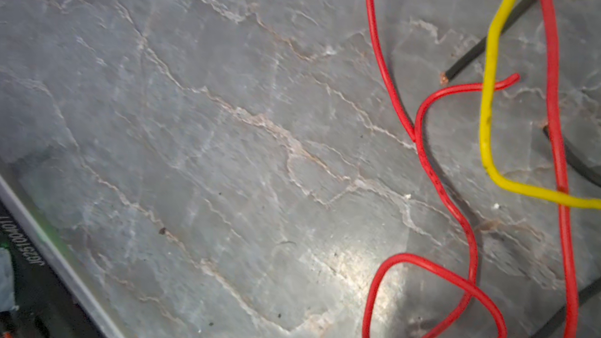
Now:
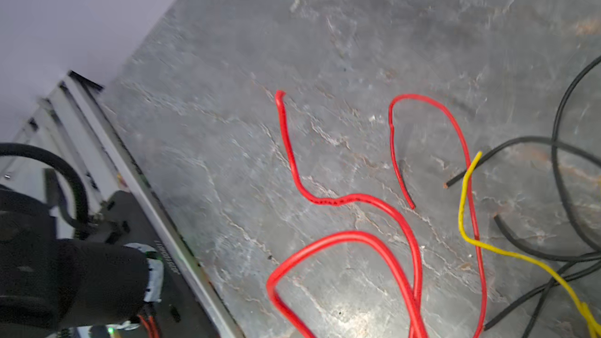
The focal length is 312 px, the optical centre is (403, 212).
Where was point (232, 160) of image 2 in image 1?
[83, 74]
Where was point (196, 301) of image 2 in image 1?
[74, 303]
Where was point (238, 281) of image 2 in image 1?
[124, 271]
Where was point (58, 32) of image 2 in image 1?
out of view
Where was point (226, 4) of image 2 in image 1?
out of view
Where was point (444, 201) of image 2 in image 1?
[442, 106]
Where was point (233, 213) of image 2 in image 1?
[100, 163]
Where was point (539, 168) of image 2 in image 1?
out of view
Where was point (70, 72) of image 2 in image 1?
out of view
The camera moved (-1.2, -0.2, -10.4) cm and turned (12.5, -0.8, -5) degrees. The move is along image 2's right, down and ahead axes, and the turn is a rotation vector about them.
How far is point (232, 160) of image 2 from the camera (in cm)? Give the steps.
Match in image 1: (83, 74)
Lens distortion: small, but non-square pixels can throw off triangulation
Estimated depth ~ 29.8 cm
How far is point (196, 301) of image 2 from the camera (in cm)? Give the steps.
Match in image 1: (74, 303)
Lens distortion: small
Corrected for the turn = (74, 303) rotated by (-12.5, 0.8, 5) degrees = (47, 349)
Disparity in x = 47 - 196 = -149 px
Pixels from centre = 47 - 403 = -356 px
Depth = (focal length * move right - pixels from centre * move ahead) / disparity = (312 * (-1.2) - (-356) * (-10.4)) / (-149) = (-374.4 - 3702.4) / (-149) = -4076.8 / (-149) = 27.4 cm
